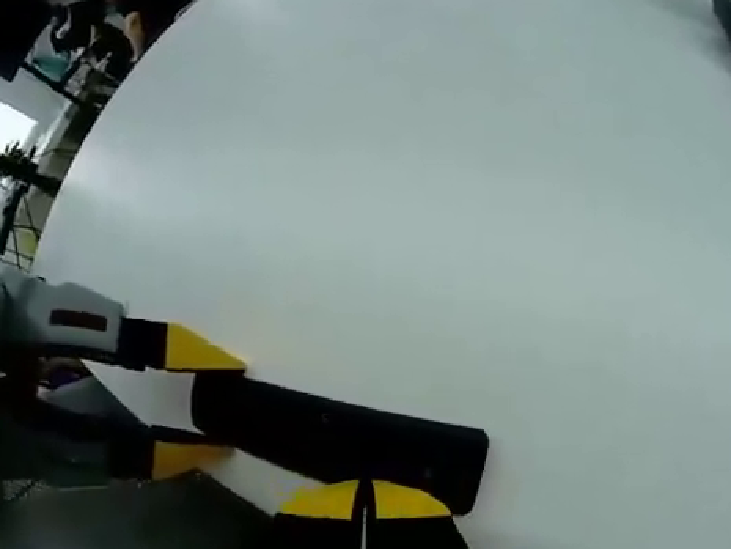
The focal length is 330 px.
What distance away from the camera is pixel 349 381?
14.6 centimetres

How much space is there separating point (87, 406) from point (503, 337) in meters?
0.32

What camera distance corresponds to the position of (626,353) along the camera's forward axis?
0.355ft

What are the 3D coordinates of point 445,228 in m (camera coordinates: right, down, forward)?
(0.038, -0.022, 0.153)

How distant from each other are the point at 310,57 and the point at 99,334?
0.26m

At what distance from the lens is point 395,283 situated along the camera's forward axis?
15.3cm

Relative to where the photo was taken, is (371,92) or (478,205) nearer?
(478,205)

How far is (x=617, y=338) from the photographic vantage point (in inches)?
4.39

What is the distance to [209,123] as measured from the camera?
10.22 inches

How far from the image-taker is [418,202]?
6.38 inches

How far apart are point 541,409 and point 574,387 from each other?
1.7cm

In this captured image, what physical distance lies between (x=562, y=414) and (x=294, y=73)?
0.973 feet

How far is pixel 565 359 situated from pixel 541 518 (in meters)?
0.07

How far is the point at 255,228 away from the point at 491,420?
6.50 inches

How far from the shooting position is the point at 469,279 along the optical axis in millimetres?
142

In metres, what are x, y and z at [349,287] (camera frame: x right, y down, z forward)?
(-0.008, 0.006, 0.160)

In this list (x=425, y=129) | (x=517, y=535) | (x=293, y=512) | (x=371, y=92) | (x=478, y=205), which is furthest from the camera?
(x=371, y=92)

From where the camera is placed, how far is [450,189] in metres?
0.16

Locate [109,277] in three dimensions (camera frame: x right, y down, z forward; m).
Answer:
(-0.247, -0.007, 0.252)

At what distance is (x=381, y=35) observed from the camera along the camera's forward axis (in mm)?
223

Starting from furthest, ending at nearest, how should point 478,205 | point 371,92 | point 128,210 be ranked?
point 128,210 > point 371,92 > point 478,205

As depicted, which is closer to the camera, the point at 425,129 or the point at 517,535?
the point at 517,535

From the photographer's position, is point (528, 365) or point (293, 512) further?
point (528, 365)
